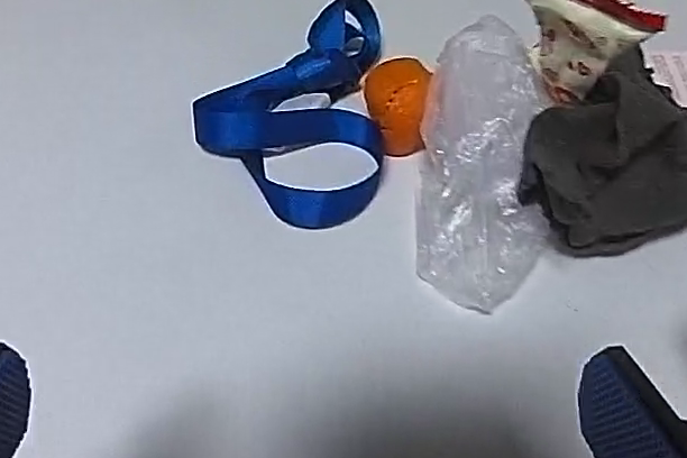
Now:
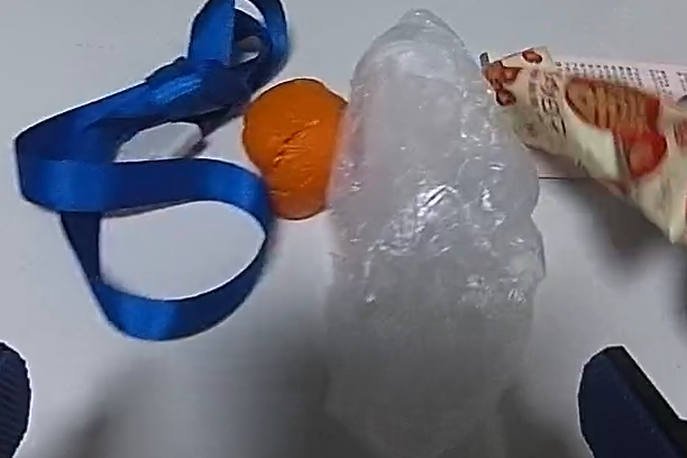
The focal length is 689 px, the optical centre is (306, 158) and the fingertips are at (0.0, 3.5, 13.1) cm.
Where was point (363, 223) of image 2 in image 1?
[445, 144]
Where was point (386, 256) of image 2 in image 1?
[460, 163]
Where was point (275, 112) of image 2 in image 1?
[385, 77]
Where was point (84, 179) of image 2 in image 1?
[253, 125]
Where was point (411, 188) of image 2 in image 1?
[478, 120]
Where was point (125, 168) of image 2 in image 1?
[281, 116]
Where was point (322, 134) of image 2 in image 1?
[418, 90]
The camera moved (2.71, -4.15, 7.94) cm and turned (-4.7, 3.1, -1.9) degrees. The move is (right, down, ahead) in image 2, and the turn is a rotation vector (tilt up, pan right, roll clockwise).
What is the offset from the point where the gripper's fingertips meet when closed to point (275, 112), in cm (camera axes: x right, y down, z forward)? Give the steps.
In image 1: (385, 77)
Lens distortion: small
Without the rotation = (385, 77) rotated by (4.7, -3.1, 1.9) degrees = (352, 22)
Shift in y = 22 - 112 = -90 px
Pixels from centre = 22 - 158 = -136 px
Depth = (focal length * move down - pixels from centre * move ahead) / shift = (689 * (-4.15) - (-136) * 7.94) / (-90) = (-2859.35 - (-1079.84)) / (-90) = -1779.51 / (-90) = 19.8 cm
Right of the camera = (x - centre x) * depth / focal length = (275 - 306) * 19.8 / 689 = -0.9 cm
Down from the camera = (y - centre y) * depth / focal length = (112 - 158) * 19.8 / 689 = -1.3 cm
From the fingertips = (right, down, depth) - fingertips = (-0.9, -1.3, 19.8) - (0.0, 3.5, 13.1) = (-0.9, -4.8, 6.7) cm
Is that point where the fingertips would close? no
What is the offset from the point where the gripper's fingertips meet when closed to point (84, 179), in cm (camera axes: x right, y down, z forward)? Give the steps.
In image 1: (253, 125)
Lens distortion: small
Without the rotation = (253, 125) rotated by (4.7, -3.1, 1.9) degrees = (217, 65)
Shift in x = 217 - 84 = 133 px
Pixels from centre = 217 - 306 = -89 px
Depth = (focal length * move right - pixels from centre * move ahead) / shift = (689 * 2.71 - (-89) * 7.94) / 133 = (1867.19 - (-706.66)) / 133 = 2573.85 / 133 = 19.4 cm
Right of the camera ~ -6.5 cm
Down from the camera ~ 0.6 cm
From the fingertips = (right, down, depth) - fingertips = (-6.5, 0.6, 19.4) - (0.0, 3.5, 13.1) = (-6.5, -2.9, 6.3) cm
Is that point where the fingertips would close? no
